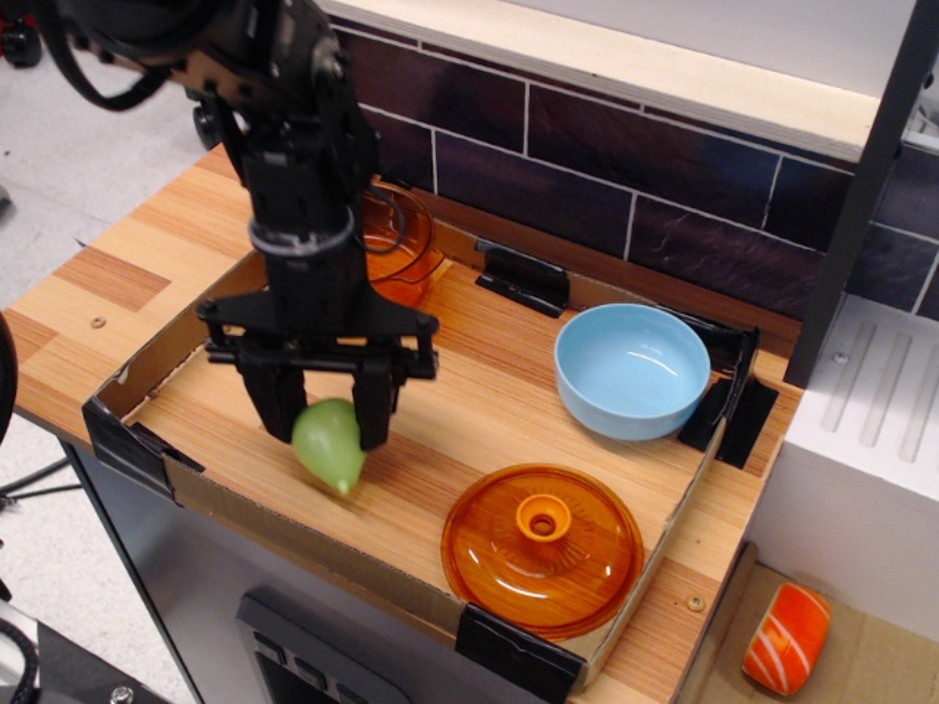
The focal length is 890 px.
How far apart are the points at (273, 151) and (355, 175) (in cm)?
3.0
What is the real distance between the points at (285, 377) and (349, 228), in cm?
9.2
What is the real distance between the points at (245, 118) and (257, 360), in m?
0.102
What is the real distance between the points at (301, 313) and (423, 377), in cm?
5.9
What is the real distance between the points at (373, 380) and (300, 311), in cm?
4.2
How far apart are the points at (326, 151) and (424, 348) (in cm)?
9.5
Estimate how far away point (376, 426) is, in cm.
39.2
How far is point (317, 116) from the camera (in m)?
0.331
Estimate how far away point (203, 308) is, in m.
0.373
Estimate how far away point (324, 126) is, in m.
0.294
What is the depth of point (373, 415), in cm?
38.7
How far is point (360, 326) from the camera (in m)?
0.364
